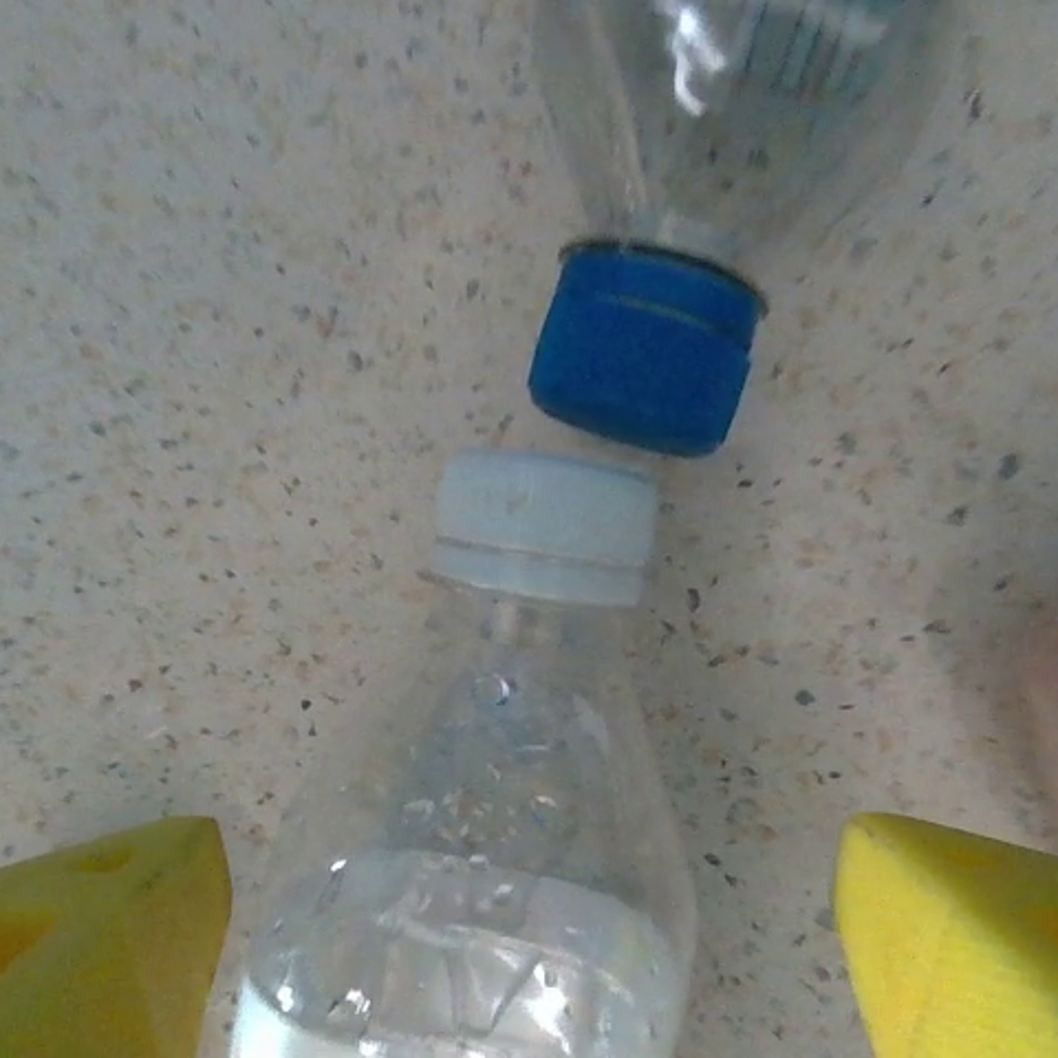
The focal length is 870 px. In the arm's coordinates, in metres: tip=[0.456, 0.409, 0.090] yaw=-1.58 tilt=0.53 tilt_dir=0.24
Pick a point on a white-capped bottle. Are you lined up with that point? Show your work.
White-capped bottle: at (481, 827)
Where the gripper would land: (549, 816)
Error right in the image ~ -0.009 m
Error up in the image ~ -0.001 m
Image right, in the arm's axes = (cos(yaw), sin(yaw)) = (cos(-1.58), sin(-1.58)) = (-0.009, -1.000)
Image up, in the arm's axes = (-sin(yaw), cos(yaw)) = (1.000, -0.009)
Move = error right * image right + error up * image up = -0.009 * (-0.009, -1.000) + (-0.001) * (1.000, -0.009) = (-0.001, 0.009) m
Goal = tip + move = (0.456, 0.409) + (-0.001, 0.009) = (0.455, 0.418) m
Length of the move = sqrt((-0.001)**2 + 0.009**2) = 0.009 m
Lined up (within 0.02 m)? 0.009 < 0.02, so yes
